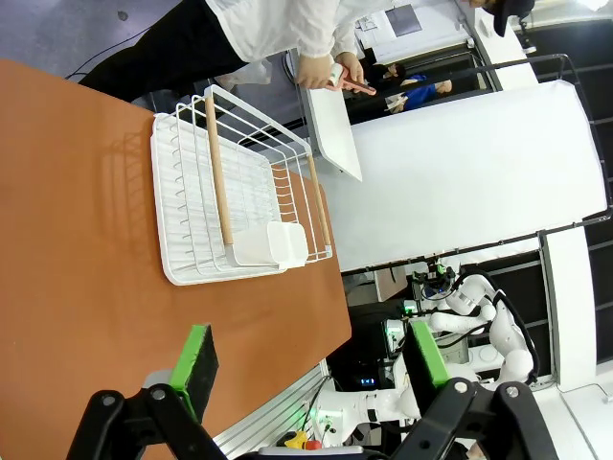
Q1. How far is the table near [77, 239] from me, looking through this camera?
A1. 0.39 m

Q2. Pixel [452, 188] is how far from the table near [77, 239]?
A2. 1.73 m

Q3. Of pixel [477, 103] and pixel [567, 36], which lies nearer to the camera?
A3. Pixel [477, 103]

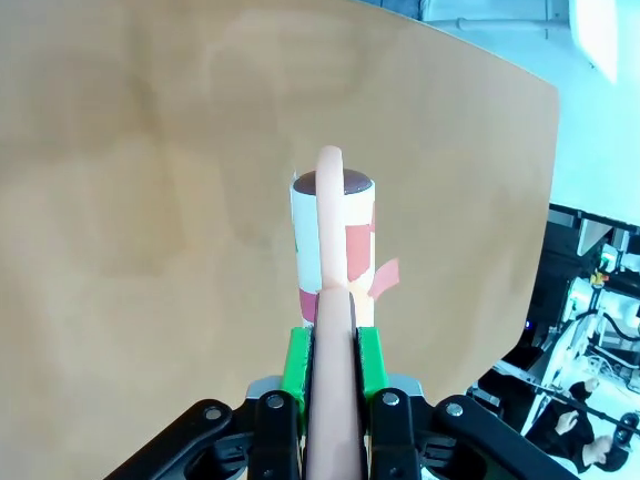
Q4. How far is the roller near [332, 238] from me, looking through this camera?
A4. 0.16 m

Q5. The roller near [332, 238] is how far from pixel [397, 157]?
A5. 0.26 m

Q6. Of pixel [235, 218] and pixel [365, 259], which lies nearer to the camera?
A6. Pixel [365, 259]

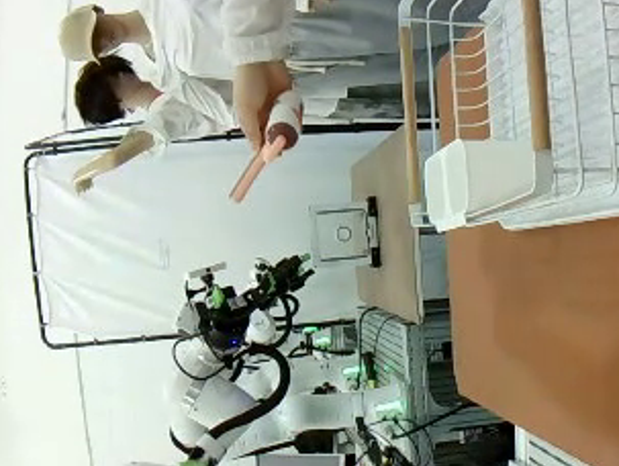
Q7. How far is pixel [511, 64] from me, looking through this camera?
A7. 0.98 m

Q8. Pixel [193, 219] is how far from pixel [528, 262]?
A8. 3.33 m

Q9. Of pixel [528, 262] and pixel [23, 268], which lies nearer to the camera?
A9. Pixel [528, 262]

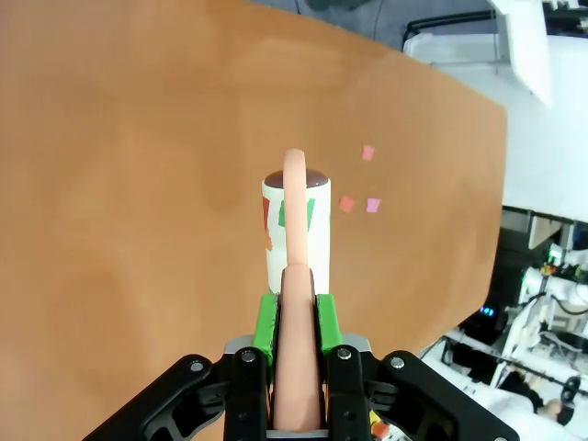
Q10. How far is the roller near [296, 230] from me, looking through this camera?
A10. 0.16 m

Q11. The roller near [296, 230] is how far from pixel [566, 96]?
A11. 1.53 m

Q12. Of pixel [412, 38] and pixel [333, 232], which lies nearer to the camera?
A12. Pixel [333, 232]

